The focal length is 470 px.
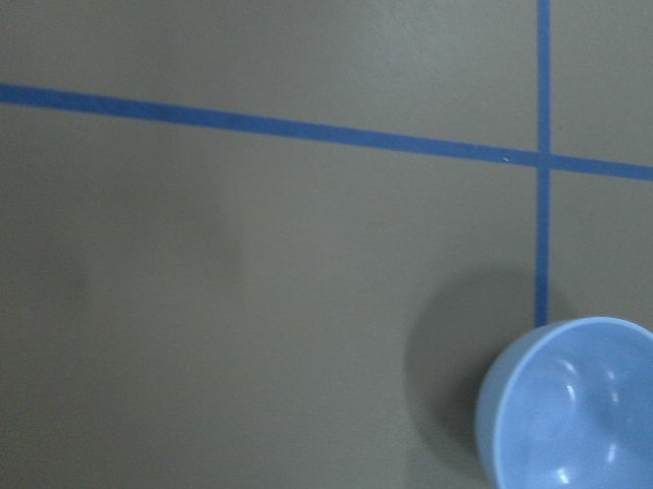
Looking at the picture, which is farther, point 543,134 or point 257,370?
point 543,134

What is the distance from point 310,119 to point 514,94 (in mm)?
141

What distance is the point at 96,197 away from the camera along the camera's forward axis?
0.833ft

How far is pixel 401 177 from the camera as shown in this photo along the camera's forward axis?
29.6 cm

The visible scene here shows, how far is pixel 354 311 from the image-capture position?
28.8cm

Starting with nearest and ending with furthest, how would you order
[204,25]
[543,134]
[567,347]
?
[204,25] < [567,347] < [543,134]

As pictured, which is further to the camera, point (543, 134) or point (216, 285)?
point (543, 134)

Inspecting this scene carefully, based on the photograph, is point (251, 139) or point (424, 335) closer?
point (251, 139)

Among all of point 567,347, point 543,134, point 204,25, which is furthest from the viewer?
point 543,134

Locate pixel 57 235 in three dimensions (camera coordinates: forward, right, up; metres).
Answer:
(0.249, -0.142, 0.006)

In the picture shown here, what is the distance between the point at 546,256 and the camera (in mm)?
320

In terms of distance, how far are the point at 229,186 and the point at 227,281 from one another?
0.178ft

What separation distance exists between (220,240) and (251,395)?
9.1 cm

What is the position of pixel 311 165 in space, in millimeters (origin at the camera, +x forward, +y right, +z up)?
(282, -9, 48)

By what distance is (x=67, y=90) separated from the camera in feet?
0.823

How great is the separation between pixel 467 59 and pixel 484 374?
0.672 ft

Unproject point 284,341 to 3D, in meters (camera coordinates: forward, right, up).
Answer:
(0.277, -0.025, -0.056)

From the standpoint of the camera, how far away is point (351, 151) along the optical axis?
28.8cm

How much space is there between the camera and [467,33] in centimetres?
30.7

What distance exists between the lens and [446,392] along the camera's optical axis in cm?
30.1

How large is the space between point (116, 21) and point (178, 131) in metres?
0.066

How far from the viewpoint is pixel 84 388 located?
25.2cm

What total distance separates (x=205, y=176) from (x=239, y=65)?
67 millimetres
